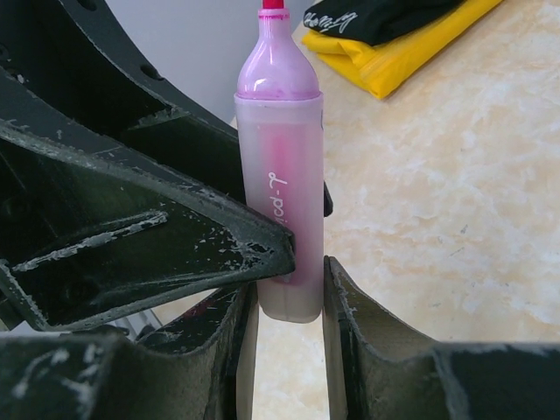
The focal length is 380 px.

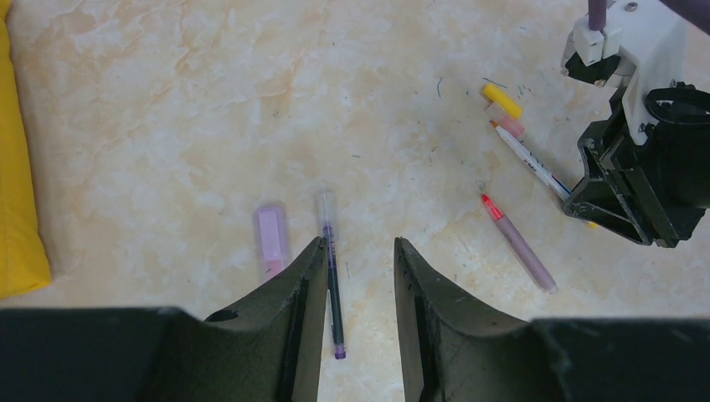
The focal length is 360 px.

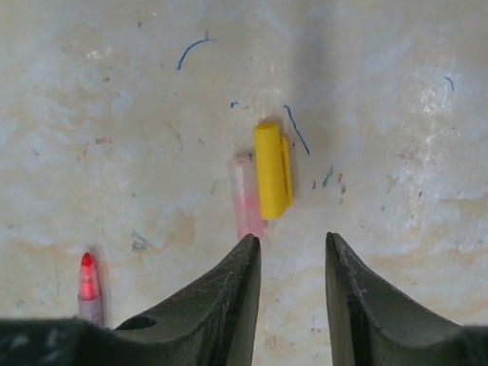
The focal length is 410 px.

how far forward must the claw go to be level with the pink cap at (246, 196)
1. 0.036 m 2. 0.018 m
1. 0.036 m
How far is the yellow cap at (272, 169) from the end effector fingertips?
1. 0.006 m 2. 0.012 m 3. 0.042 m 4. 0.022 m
3. 0.042 m
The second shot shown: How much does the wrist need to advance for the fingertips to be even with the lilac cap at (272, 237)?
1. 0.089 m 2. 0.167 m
1. 0.089 m
